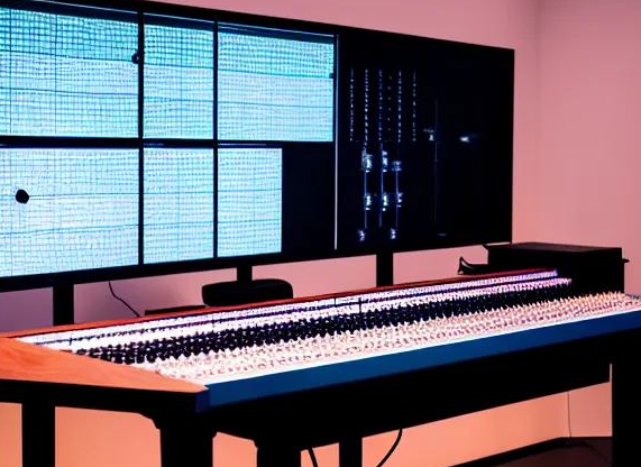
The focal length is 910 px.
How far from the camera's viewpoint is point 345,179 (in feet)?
7.11

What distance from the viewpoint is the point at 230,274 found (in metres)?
2.83

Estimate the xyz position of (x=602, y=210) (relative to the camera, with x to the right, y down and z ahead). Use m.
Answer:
(1.19, -0.10, 3.86)

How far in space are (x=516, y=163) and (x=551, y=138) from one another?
24 cm

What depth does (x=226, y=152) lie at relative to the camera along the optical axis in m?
1.95

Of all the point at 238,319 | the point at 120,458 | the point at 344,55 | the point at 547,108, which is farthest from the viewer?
the point at 547,108

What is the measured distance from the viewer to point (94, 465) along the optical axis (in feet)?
8.16

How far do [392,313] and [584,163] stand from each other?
2377 millimetres

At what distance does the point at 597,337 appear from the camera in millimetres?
1844

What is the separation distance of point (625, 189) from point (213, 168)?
2.45 m

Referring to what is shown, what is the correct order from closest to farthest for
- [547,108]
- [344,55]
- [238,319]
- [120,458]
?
1. [238,319]
2. [344,55]
3. [120,458]
4. [547,108]

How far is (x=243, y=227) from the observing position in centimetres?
198

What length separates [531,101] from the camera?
12.6 feet

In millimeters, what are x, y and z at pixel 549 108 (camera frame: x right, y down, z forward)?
(982, -537, 3896)

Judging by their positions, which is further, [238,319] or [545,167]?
[545,167]

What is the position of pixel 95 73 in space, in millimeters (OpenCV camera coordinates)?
(-426, -304, 1714)

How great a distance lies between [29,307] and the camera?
2.34 metres

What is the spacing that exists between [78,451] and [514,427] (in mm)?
1966

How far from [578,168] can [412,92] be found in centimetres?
181

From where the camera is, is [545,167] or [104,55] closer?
[104,55]

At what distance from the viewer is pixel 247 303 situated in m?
1.88

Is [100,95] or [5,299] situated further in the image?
[5,299]

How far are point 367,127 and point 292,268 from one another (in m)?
0.86
